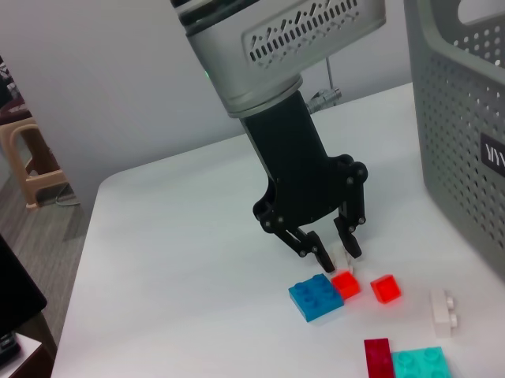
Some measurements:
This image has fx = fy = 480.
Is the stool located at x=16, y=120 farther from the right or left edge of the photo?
right

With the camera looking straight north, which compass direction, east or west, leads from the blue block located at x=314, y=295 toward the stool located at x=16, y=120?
west

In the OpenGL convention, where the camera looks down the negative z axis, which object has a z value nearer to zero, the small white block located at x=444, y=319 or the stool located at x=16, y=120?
the small white block

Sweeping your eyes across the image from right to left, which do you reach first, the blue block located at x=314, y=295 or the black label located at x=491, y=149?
the black label

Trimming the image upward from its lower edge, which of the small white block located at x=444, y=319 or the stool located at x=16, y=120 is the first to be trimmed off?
the small white block

